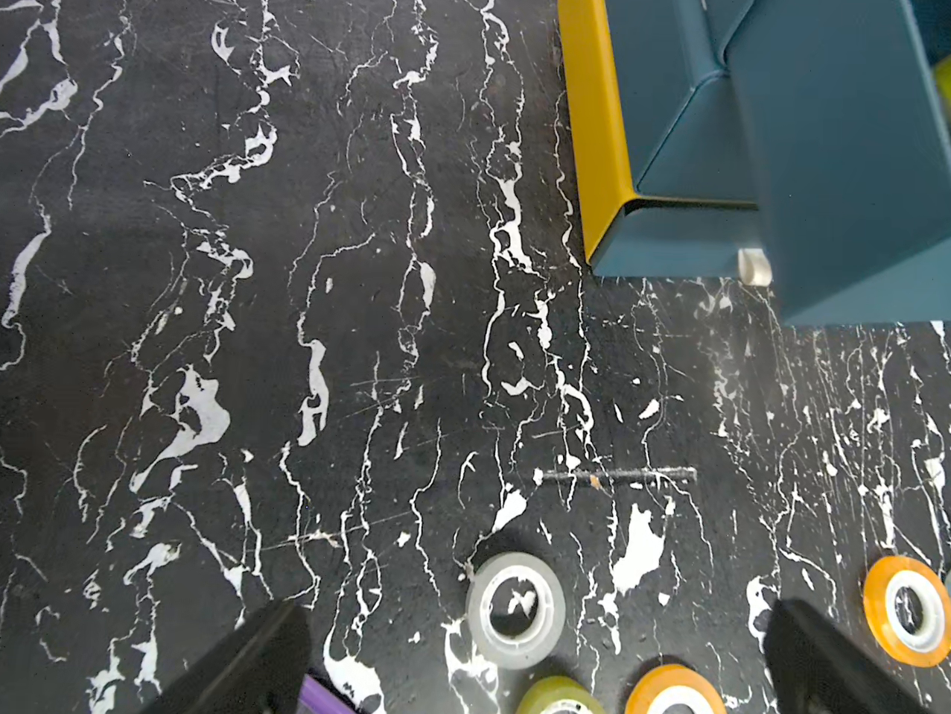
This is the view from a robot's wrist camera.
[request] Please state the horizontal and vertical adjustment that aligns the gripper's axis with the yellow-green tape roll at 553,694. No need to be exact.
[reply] The alignment correction needed for the yellow-green tape roll at 553,694 in the gripper's own frame is 1 centimetre right and 15 centimetres down.
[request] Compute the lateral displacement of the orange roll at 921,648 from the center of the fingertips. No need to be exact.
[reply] The side offset from the fingertips to the orange roll at 921,648 works out to 22 centimetres right.
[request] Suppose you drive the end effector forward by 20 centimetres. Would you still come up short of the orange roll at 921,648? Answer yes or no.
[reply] no
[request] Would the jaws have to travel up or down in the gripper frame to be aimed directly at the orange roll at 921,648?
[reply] In gripper coordinates, the vertical direction toward the orange roll at 921,648 is down.
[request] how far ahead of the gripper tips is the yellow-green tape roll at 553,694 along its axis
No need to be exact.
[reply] Moving straight along its axis, the tool tip reaches the level of the yellow-green tape roll at 553,694 after 7 centimetres.
